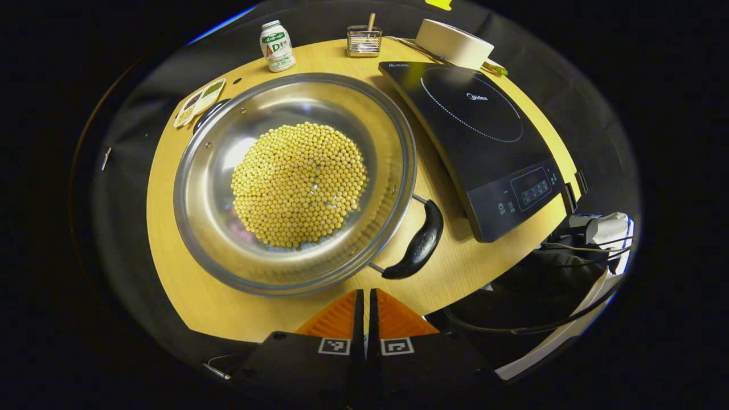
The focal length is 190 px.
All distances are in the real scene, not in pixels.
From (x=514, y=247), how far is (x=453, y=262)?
0.396ft

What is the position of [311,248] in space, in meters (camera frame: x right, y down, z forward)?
(-0.055, 0.049, 0.184)

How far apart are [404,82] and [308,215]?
251 millimetres

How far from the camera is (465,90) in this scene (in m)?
0.202

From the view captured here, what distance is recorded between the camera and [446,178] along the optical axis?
0.225 m

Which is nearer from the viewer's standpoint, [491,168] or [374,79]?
[491,168]

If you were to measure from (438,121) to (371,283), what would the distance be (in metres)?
0.238

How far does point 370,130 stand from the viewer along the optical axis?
194 millimetres

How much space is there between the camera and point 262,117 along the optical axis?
193 millimetres

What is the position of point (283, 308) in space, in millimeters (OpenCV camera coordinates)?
(-103, 146, 184)

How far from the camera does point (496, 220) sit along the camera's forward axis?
0.169m

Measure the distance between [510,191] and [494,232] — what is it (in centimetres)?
6.7

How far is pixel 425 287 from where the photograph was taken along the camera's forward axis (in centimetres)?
19.7

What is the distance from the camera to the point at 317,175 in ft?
0.659

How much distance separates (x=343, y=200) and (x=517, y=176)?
235mm

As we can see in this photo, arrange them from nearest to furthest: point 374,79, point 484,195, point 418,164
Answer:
point 484,195 < point 418,164 < point 374,79

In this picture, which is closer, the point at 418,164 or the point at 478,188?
the point at 478,188

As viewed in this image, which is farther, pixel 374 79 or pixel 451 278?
pixel 374 79

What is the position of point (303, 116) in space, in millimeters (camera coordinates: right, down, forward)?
(-81, -140, 207)

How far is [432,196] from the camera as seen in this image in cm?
22.0

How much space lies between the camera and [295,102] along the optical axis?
7.58 inches

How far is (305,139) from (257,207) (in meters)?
0.111

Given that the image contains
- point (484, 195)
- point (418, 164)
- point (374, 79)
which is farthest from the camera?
point (374, 79)
